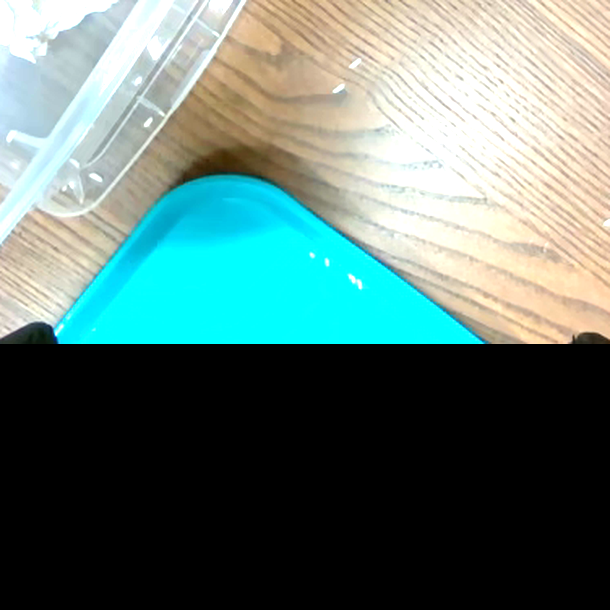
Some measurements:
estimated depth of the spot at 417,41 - 10 inches
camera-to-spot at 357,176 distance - 11 inches
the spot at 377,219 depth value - 11 inches
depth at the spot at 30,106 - 10 inches
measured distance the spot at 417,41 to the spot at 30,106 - 8 inches
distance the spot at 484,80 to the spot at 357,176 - 3 inches
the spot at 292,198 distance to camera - 10 inches
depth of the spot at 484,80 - 10 inches
